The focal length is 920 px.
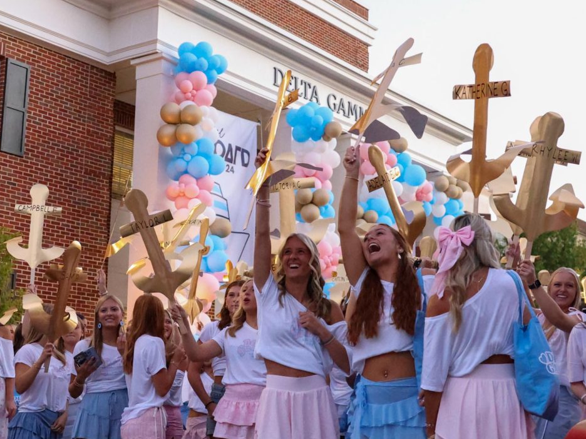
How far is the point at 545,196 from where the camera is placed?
498cm

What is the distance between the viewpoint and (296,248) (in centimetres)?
511

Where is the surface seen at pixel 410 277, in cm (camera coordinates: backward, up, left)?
(-453, -29, -58)

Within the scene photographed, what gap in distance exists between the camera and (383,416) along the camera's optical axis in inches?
168

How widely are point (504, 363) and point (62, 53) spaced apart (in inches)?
455

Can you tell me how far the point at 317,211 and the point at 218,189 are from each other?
5.37 feet

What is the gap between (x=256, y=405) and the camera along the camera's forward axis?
5544 mm

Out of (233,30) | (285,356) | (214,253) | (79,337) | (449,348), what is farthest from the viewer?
(233,30)

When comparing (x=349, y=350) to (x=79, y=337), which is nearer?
(x=349, y=350)

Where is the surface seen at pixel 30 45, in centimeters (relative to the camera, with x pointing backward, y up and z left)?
(-1374, 260, 394)

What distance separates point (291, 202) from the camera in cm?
648

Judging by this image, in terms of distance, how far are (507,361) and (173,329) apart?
3.73m

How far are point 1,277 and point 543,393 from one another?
8.77 metres

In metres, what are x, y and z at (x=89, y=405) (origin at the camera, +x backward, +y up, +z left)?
(-6.47, -1.31, 1.43)

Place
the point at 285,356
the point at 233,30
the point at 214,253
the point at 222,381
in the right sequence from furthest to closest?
the point at 233,30, the point at 214,253, the point at 222,381, the point at 285,356

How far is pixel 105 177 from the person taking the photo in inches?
577

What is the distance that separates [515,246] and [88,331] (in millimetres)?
10527

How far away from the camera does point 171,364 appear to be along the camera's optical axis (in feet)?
21.6

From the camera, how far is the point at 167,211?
575cm

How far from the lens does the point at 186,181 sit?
43.2ft

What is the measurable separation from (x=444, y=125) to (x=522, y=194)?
51.4 feet

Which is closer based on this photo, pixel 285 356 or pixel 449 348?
pixel 449 348
